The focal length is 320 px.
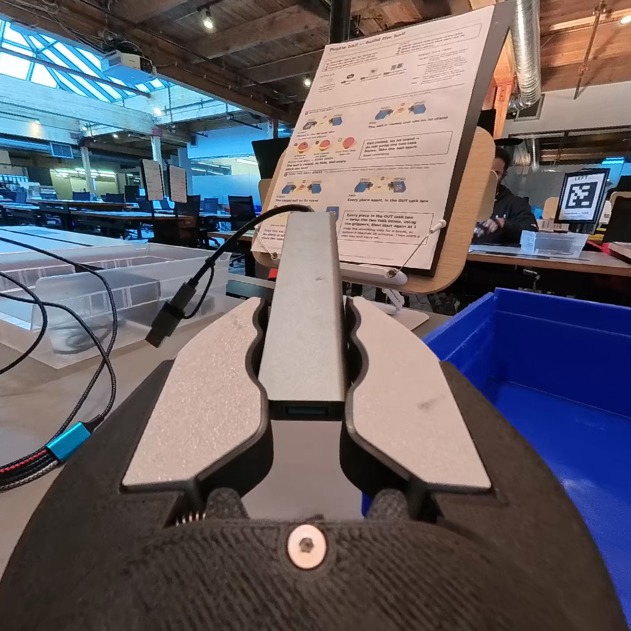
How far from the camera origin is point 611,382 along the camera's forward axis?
0.316m

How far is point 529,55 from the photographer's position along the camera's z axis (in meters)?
3.879

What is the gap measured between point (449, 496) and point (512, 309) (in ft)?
1.153

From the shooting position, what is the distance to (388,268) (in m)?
0.420

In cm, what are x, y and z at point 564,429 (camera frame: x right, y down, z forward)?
(21.8, 10.1, 29.0)

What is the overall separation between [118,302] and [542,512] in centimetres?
43.1

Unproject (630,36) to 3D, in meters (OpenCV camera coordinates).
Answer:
(4.224, -3.745, 4.549)

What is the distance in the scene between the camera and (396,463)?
66 millimetres

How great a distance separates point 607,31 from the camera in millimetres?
4543

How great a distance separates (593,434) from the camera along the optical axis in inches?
11.20

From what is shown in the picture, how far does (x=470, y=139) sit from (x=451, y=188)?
0.070 metres

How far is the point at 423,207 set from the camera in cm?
43.8

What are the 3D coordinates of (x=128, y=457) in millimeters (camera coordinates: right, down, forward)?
(-39, 29, 65)

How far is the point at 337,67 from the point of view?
1.941ft

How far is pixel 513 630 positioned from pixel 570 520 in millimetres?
26

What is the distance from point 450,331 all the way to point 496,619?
20.7cm

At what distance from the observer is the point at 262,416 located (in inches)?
2.96
